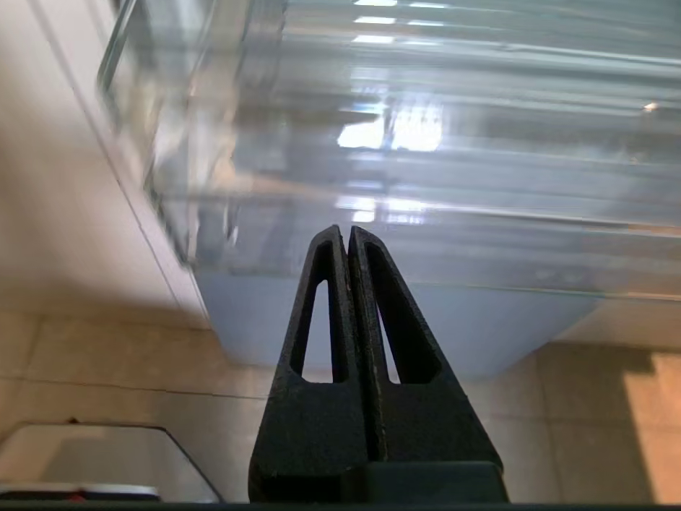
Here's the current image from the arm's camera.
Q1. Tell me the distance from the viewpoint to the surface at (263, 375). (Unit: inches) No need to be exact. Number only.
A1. 41

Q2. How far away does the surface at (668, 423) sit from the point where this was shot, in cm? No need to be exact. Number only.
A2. 107

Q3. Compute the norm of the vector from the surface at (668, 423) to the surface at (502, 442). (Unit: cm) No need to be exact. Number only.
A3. 38

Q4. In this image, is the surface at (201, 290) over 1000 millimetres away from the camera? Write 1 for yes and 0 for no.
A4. 0

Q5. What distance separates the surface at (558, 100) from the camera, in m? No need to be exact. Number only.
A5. 0.45

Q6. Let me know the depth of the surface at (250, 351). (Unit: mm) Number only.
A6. 956

